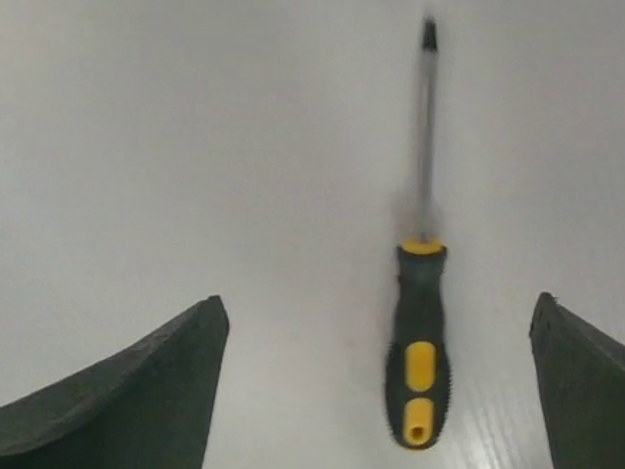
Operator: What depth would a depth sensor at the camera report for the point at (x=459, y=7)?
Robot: ~199mm
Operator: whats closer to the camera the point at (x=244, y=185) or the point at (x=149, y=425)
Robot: the point at (x=149, y=425)
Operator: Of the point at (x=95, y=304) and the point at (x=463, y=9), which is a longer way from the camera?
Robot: the point at (x=95, y=304)
